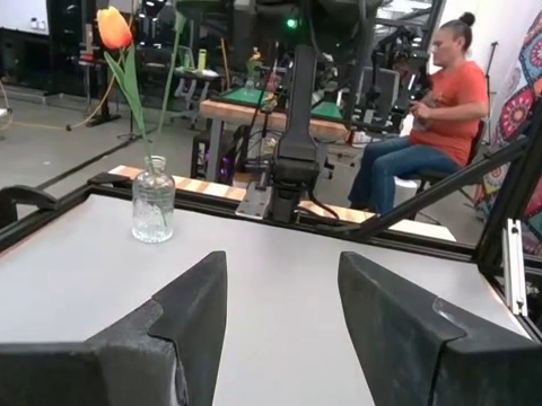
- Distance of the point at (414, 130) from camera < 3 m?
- yes
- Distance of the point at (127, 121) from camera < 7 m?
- yes
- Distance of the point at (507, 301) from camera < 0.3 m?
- no
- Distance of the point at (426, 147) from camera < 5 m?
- yes
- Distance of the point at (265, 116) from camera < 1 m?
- no
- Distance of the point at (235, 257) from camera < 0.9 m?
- yes
